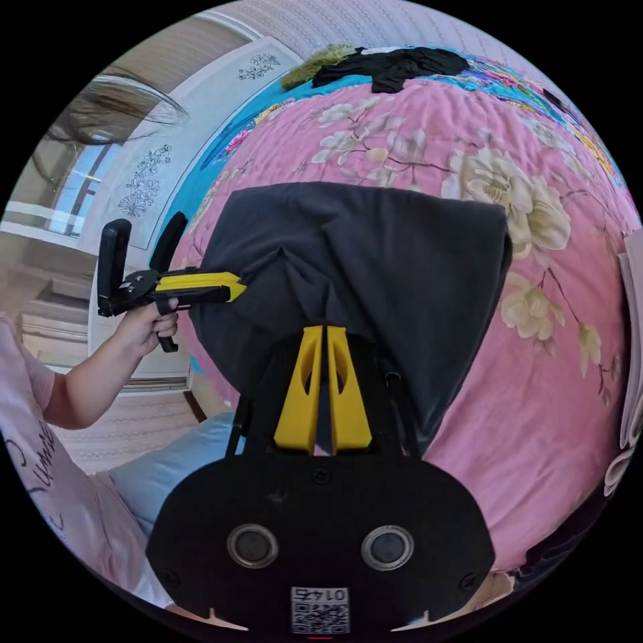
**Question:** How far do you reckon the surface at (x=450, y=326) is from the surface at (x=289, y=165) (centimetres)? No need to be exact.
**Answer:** I'd say 37 cm.

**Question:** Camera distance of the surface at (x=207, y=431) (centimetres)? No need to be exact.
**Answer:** Around 34 cm.

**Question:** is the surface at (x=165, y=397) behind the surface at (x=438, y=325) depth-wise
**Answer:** Yep.

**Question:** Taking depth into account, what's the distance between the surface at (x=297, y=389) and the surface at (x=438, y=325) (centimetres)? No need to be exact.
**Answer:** Straight line: 13 cm.

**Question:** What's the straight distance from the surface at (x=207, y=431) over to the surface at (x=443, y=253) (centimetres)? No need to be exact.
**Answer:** Somewhere around 52 cm.

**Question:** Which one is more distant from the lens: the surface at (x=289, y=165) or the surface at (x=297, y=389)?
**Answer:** I'd go with the surface at (x=289, y=165).

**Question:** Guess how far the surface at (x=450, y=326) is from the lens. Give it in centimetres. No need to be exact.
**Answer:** 14 cm from the camera.

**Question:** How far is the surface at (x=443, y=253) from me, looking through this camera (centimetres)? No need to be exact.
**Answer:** About 14 cm from the camera.

